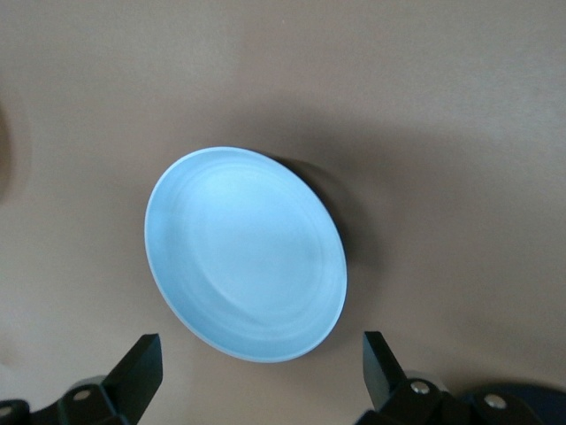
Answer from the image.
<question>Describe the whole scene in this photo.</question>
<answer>A light blue, round dish sits on a plain beige surface and casts a soft shadow to its right. Two black gripper fingers with metal screws reach in from the bottom corners of the view.</answer>
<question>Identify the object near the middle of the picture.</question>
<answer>It is a light blue plate or shallow dish.</answer>
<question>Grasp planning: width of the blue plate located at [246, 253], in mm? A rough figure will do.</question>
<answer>198 millimeters</answer>
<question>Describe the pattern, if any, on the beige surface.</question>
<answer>Plain, with no obvious pattern</answer>
